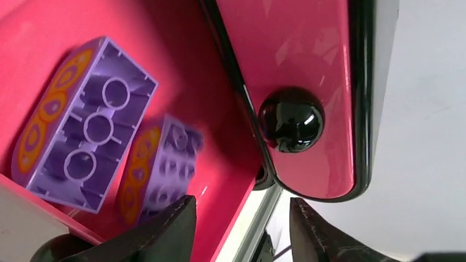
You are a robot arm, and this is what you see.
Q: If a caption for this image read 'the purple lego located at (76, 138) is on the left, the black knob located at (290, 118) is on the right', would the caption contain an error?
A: No.
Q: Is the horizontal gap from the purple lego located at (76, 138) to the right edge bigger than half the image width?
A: Yes.
